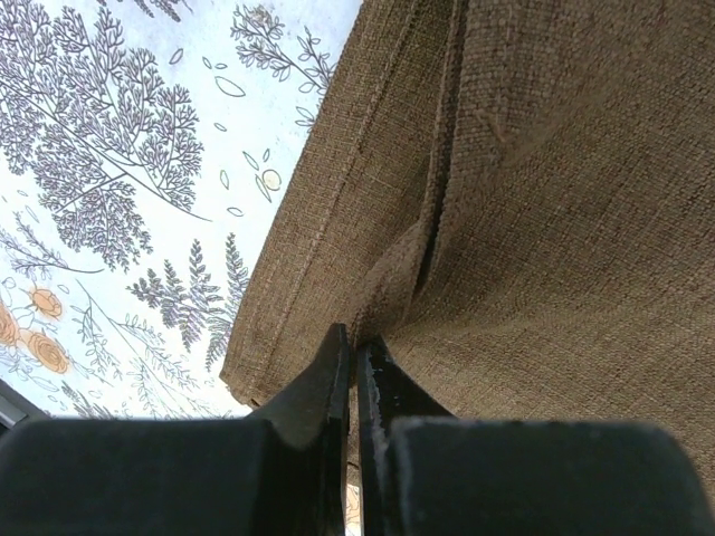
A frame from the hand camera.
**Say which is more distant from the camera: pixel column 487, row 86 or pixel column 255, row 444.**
Pixel column 487, row 86 is further away.

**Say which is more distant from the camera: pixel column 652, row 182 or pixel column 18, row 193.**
Pixel column 18, row 193 is further away.

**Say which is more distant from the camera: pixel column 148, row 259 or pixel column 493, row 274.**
Pixel column 148, row 259 is further away.

